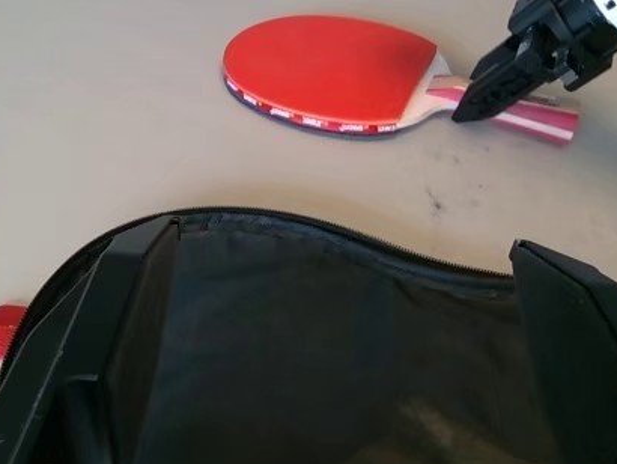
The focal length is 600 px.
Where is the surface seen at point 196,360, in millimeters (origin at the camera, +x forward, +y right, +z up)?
(245, -46, -53)

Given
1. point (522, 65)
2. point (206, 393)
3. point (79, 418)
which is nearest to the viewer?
point (79, 418)

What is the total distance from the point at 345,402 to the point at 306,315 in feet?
0.144

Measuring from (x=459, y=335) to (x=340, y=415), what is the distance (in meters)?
0.065

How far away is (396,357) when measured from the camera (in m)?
0.250

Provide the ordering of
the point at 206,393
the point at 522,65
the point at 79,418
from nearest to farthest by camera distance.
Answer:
the point at 79,418, the point at 206,393, the point at 522,65

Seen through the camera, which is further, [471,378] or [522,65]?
[522,65]

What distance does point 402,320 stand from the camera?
263mm

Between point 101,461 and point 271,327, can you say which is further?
point 271,327

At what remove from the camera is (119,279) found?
9.7 cm

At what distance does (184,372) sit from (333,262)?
8.4 cm

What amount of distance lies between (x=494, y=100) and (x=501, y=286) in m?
0.151

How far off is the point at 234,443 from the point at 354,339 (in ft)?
0.218

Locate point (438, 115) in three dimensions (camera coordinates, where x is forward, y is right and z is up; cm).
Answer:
(39.6, 8.7, 7.8)

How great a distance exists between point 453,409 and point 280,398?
0.224 ft

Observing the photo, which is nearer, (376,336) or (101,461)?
(101,461)

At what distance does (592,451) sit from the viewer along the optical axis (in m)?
0.092

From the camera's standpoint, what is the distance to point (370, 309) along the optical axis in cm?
26.5

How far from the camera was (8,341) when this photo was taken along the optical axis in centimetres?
25.2

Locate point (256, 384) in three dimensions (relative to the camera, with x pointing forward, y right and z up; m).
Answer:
(0.239, -0.021, -0.061)

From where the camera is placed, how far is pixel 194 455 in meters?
0.216

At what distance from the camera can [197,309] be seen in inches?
10.28

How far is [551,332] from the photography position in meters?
0.109
